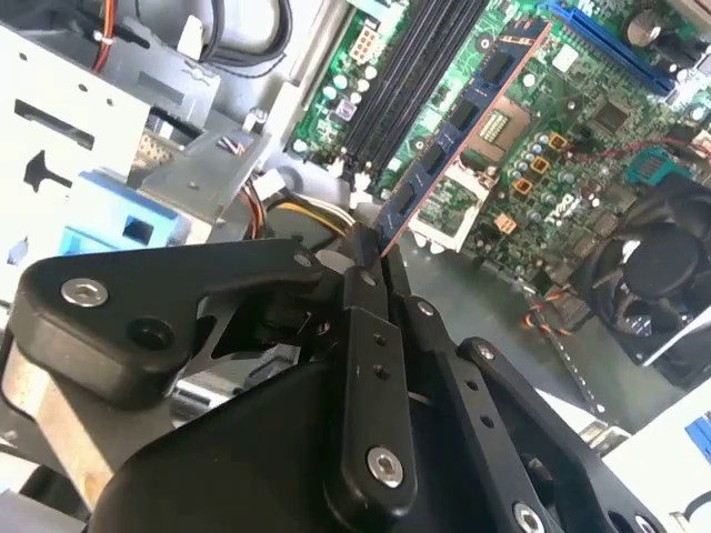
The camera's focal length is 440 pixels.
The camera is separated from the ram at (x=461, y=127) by 0.14 metres.
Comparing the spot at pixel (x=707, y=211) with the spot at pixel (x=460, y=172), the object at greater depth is the spot at pixel (x=460, y=172).
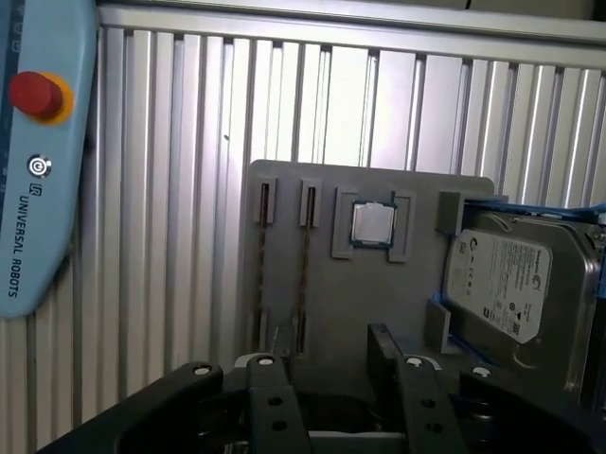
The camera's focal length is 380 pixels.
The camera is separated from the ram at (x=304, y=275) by 0.31 metres.
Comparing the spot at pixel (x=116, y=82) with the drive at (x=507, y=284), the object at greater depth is the spot at pixel (x=116, y=82).
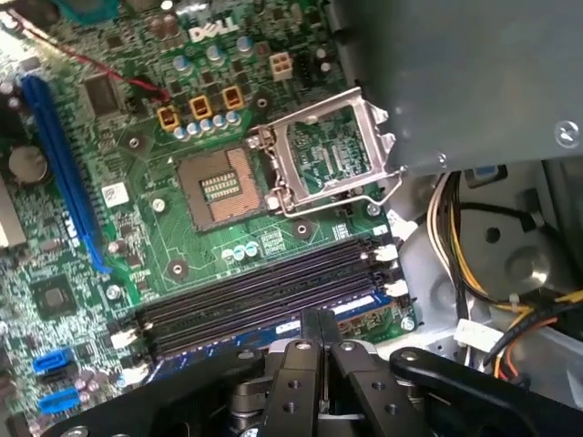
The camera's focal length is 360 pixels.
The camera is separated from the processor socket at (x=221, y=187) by 0.20 metres.
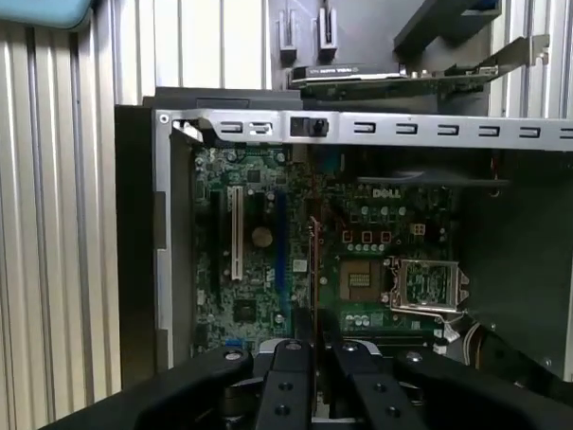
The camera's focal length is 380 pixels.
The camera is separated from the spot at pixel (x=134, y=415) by 0.08 metres.
